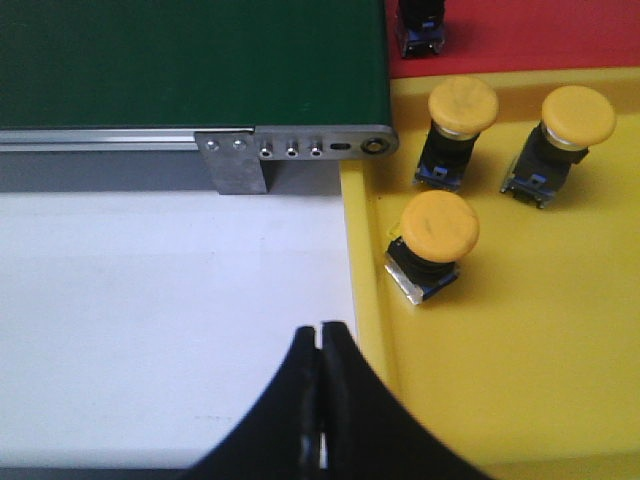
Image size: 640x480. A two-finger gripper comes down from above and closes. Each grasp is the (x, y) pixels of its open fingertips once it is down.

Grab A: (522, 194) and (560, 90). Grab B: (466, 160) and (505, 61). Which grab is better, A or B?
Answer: A

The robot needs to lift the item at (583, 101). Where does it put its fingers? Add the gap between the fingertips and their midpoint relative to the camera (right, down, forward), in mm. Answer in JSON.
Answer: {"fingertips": [[511, 120], [605, 171]], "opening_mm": 59, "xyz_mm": [140, -49, 289]}

